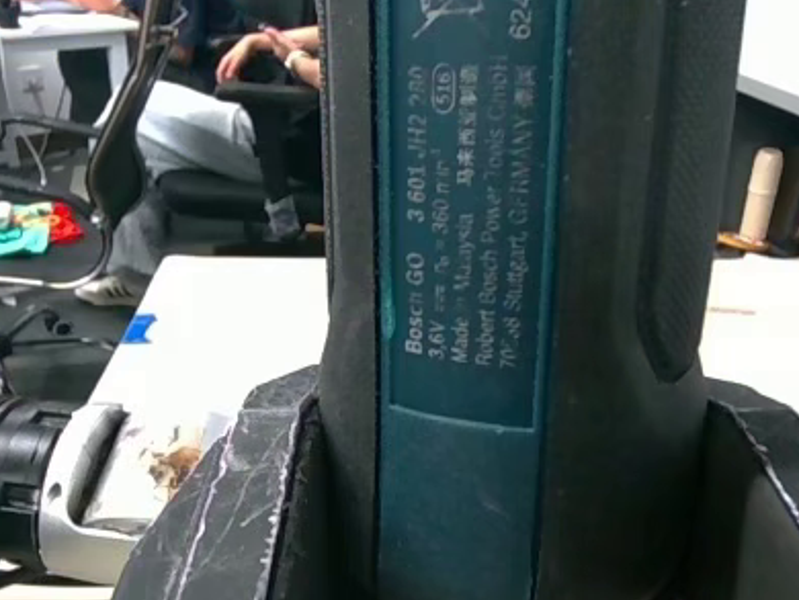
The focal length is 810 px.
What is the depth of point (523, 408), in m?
0.066
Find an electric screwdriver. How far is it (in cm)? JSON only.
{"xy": [533, 91], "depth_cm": 5.9}
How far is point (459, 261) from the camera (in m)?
0.063
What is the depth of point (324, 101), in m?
0.066
